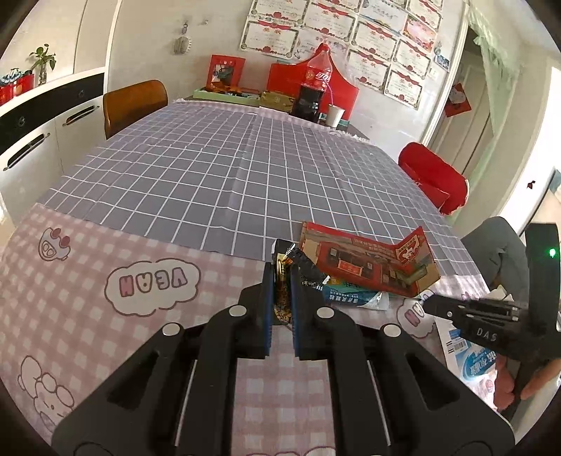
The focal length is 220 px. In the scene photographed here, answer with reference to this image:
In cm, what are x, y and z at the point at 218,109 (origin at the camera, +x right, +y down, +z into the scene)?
(-21.6, -36.1, 64.5)

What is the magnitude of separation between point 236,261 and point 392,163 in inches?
25.65

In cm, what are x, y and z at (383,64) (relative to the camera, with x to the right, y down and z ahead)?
(56.6, -85.1, 89.6)

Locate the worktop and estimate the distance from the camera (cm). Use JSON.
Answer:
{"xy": [182, 168], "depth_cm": 31.9}

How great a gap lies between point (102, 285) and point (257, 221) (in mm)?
194

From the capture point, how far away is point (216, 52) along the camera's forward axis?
82.8 cm

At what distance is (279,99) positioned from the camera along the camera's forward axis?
2.544 feet

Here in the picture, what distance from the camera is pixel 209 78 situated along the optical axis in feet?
2.740

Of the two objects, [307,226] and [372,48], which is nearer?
[307,226]

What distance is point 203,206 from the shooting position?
26.3 centimetres

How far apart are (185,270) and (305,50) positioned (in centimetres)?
113.9

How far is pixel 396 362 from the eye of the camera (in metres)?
0.047

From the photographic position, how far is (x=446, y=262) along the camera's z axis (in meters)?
0.303

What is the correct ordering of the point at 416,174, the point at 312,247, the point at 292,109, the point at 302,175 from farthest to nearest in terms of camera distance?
the point at 416,174
the point at 292,109
the point at 302,175
the point at 312,247

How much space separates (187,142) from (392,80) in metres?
1.191

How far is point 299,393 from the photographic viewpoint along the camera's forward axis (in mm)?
125

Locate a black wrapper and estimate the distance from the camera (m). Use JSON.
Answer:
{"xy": [282, 280], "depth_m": 0.113}

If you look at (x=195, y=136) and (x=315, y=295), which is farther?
(x=195, y=136)

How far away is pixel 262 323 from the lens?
7.3 cm
